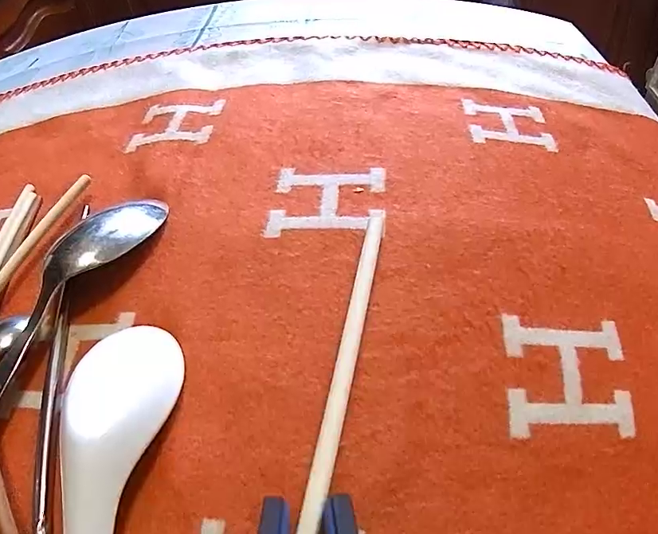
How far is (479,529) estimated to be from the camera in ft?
0.370

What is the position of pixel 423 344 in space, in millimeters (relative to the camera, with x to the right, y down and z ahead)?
(30, 24, 153)

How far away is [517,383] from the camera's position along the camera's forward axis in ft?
0.466

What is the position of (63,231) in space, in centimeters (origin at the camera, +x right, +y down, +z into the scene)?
(-12.0, -2.2, 20.1)

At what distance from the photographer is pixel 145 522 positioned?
0.117 meters

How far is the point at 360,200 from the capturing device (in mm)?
199

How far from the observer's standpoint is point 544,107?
257 millimetres

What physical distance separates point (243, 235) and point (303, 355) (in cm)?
6.0

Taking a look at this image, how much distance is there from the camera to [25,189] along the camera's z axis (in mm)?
223

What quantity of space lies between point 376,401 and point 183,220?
0.112m

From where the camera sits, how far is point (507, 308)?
161 mm

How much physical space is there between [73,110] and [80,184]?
11.3 cm

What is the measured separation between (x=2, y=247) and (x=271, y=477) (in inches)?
6.74

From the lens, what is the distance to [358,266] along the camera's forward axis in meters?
0.175

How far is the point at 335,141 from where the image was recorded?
22.9cm

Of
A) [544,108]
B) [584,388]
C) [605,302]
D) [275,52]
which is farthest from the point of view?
[275,52]

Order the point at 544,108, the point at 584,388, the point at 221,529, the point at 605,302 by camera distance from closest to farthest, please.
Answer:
the point at 221,529 < the point at 584,388 < the point at 605,302 < the point at 544,108

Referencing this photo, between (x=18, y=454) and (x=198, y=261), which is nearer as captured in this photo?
(x=18, y=454)

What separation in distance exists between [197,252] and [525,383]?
0.127 m

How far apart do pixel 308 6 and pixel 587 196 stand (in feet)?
0.986

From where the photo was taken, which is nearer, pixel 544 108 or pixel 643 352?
pixel 643 352

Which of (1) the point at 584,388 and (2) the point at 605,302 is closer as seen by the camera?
(1) the point at 584,388

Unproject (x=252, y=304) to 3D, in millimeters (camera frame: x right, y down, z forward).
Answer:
(-26, 13, 166)
